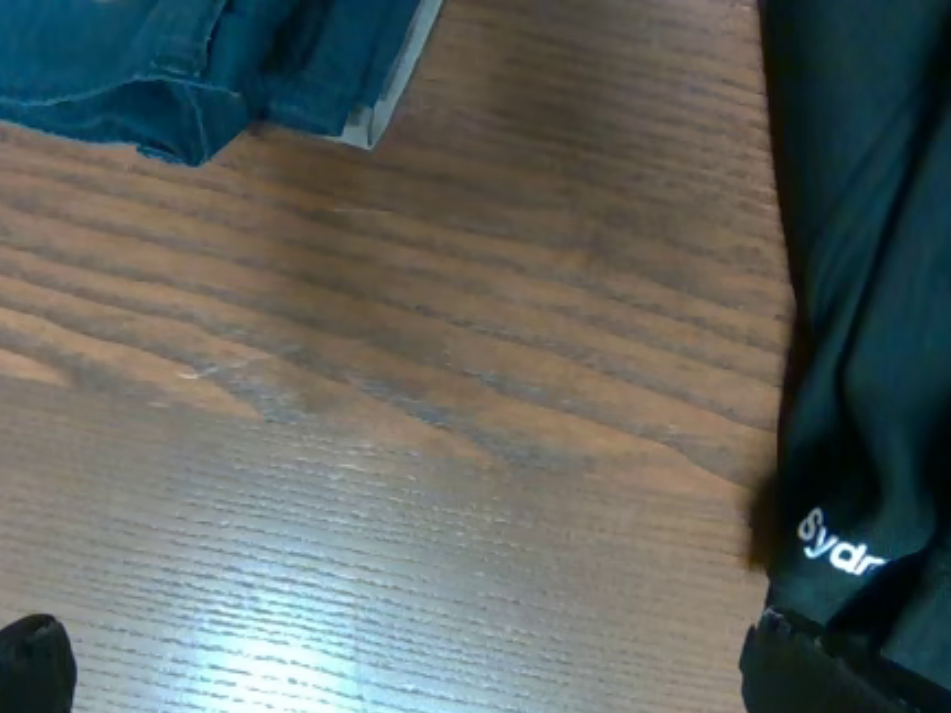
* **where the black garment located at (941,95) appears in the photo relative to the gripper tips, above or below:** above
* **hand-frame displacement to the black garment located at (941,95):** 156mm right, then 60mm up, then 154mm forward
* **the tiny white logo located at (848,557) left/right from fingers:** 120mm right
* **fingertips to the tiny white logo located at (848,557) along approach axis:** 84mm
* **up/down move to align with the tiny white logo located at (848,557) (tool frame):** 52mm down
